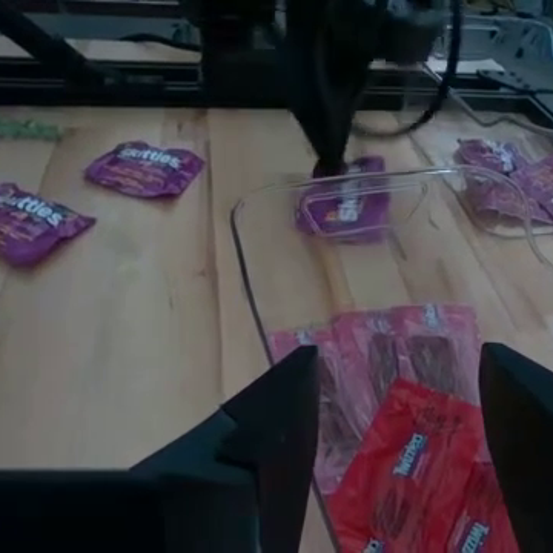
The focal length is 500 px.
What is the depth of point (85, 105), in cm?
50.8
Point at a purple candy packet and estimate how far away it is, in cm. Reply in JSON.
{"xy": [341, 212], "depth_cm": 42.5}
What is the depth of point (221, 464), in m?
0.060
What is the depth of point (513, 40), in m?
3.475
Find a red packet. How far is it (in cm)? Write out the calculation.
Position in the image: (395, 501)
Endpoints: (356, 456), (464, 501)
Apparent size = √((464 - 356)² + (501 - 456)²) = 117 px
True size ≈ 5.6 cm
Distance from the camera = focal length × true size / apparent size = 500 × 5.6 / 117 = 23.9 cm
